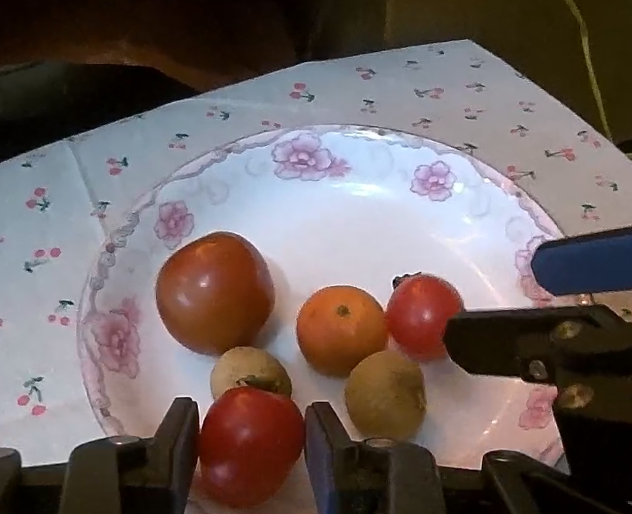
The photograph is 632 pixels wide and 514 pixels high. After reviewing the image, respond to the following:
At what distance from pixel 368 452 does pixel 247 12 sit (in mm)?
405

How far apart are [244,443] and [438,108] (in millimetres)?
246

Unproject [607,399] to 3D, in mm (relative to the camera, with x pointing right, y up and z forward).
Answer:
(52, -24, 90)

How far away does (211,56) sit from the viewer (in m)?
0.38

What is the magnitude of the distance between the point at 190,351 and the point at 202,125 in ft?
0.49

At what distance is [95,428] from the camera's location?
193 millimetres

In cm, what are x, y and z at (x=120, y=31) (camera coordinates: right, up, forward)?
(-11.8, 14.1, 32.3)

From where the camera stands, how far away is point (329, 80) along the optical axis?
336mm

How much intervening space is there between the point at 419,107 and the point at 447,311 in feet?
0.56

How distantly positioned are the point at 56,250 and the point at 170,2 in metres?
0.21

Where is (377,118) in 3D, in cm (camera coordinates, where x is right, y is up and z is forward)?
(3.6, 7.7, 31.6)

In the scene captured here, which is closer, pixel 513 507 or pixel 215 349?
pixel 513 507

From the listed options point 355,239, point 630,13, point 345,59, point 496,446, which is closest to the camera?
point 496,446

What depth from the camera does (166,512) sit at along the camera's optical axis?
101mm

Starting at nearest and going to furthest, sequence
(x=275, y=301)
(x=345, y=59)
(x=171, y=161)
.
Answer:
(x=275, y=301)
(x=171, y=161)
(x=345, y=59)

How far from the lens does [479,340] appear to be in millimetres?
152

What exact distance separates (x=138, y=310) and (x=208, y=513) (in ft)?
0.29

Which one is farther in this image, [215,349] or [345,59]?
[345,59]

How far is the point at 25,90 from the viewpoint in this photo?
339 mm

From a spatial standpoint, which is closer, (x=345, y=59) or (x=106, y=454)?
(x=106, y=454)

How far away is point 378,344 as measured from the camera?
0.19 metres

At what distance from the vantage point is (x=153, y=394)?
187 millimetres

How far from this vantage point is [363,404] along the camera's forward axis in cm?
17.5
